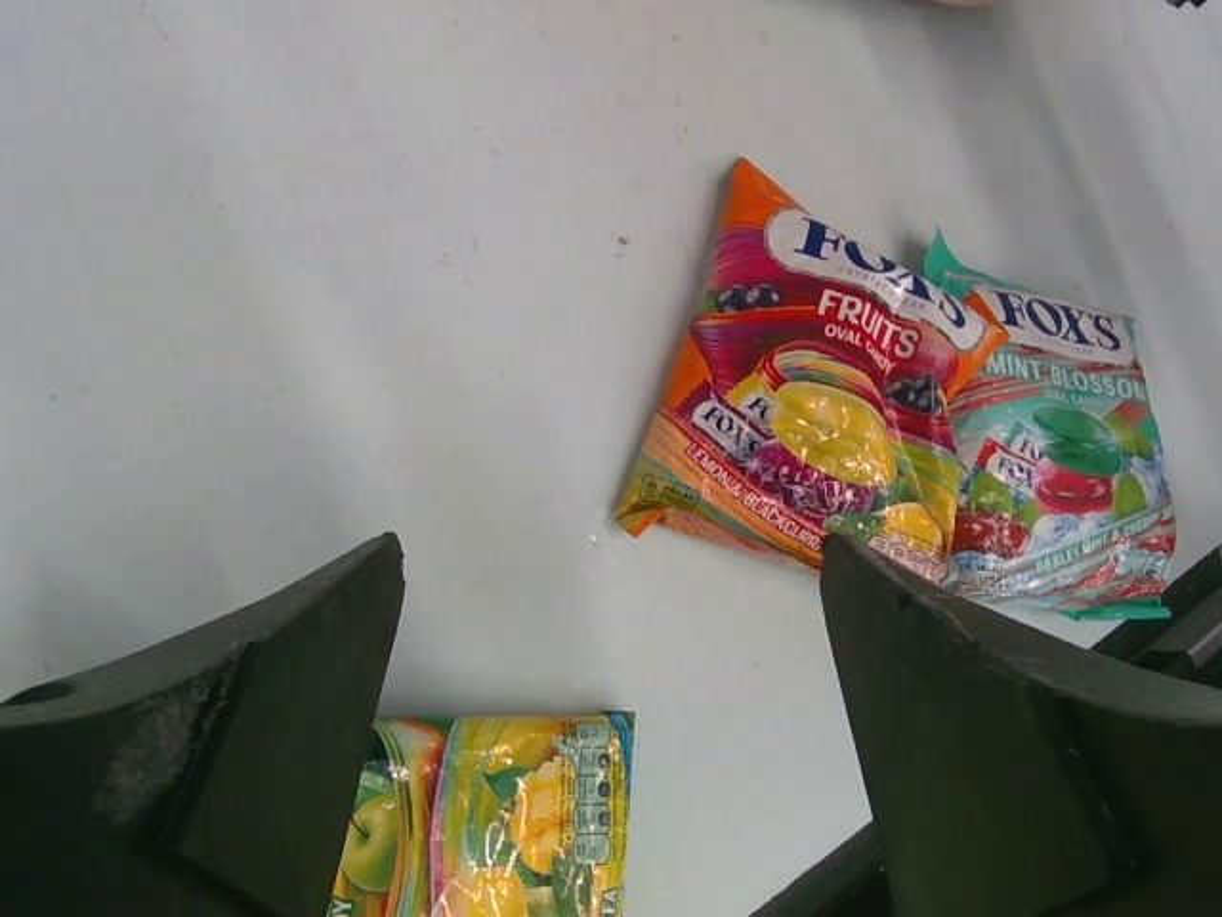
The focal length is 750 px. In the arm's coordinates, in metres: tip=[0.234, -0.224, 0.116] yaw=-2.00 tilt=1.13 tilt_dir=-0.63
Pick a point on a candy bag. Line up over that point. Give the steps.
Candy bag: pixel (799, 428)
Where the gripper would land: (484, 580)
Offset right in the picture ~ 0.104 m
Offset up in the picture ~ 0.053 m
Picture right, in the arm's axes = (cos(yaw), sin(yaw)) = (cos(-2.00), sin(-2.00)) = (-0.416, -0.909)
Picture up, in the arm's axes = (-sin(yaw), cos(yaw)) = (0.909, -0.416)
Move = offset right * picture right + offset up * picture up = 0.104 * (-0.416, -0.909) + 0.053 * (0.909, -0.416) = (0.005, -0.117) m
Goal = tip + move = (0.234, -0.224) + (0.005, -0.117) = (0.239, -0.341) m
Distance to move = sqrt(0.005**2 + (-0.117)**2) = 0.117 m
Already lined up (within 0.02 m)? 0.117 >= 0.02, so no
